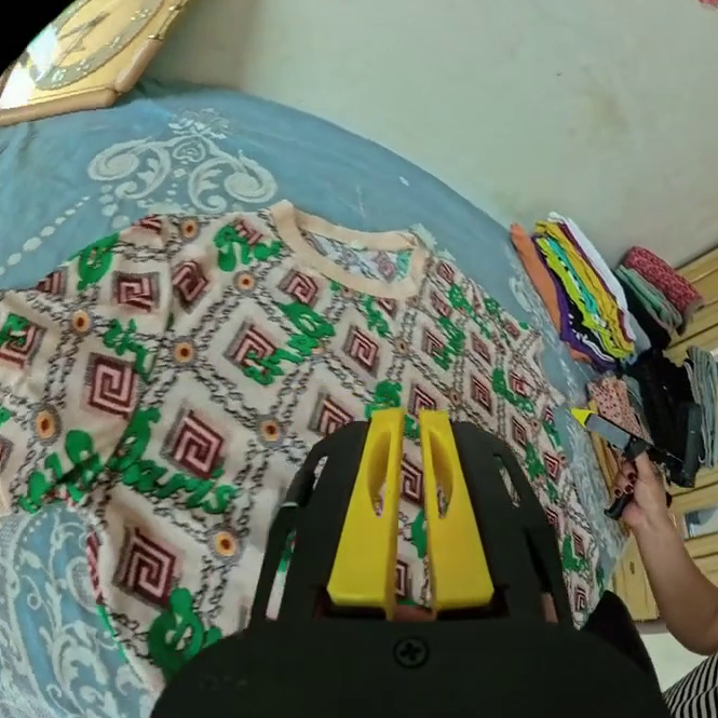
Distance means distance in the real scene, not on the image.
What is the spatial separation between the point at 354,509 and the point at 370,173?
1.938 ft

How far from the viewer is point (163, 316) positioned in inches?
8.58

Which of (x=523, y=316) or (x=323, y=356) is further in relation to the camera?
(x=523, y=316)

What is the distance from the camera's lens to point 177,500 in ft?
0.53

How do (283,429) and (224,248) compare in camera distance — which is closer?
(283,429)

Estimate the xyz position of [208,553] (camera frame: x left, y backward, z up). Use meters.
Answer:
(0.100, -0.153, -0.114)

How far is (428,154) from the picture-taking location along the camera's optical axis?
67.3 cm

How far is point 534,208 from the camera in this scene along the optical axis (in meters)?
0.82

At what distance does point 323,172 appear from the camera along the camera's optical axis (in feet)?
1.46

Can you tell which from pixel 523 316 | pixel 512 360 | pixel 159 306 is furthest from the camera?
pixel 523 316

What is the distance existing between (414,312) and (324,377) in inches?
6.62

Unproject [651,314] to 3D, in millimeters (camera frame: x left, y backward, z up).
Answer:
(-1102, -823, 243)

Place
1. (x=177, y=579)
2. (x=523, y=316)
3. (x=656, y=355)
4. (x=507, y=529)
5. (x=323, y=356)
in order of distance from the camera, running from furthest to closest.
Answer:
(x=656, y=355) → (x=523, y=316) → (x=323, y=356) → (x=177, y=579) → (x=507, y=529)

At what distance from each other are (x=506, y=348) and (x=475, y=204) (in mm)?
565

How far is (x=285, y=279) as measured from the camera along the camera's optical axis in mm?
301

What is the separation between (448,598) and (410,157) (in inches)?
33.25

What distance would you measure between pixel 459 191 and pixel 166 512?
0.93 m

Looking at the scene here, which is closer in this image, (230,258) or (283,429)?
(283,429)

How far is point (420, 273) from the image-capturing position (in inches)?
16.99

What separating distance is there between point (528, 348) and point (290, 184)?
0.47 metres

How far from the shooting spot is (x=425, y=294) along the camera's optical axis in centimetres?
41.8

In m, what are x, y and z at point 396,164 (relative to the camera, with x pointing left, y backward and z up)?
(-0.066, -0.609, 0.434)

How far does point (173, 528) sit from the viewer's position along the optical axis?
151 millimetres
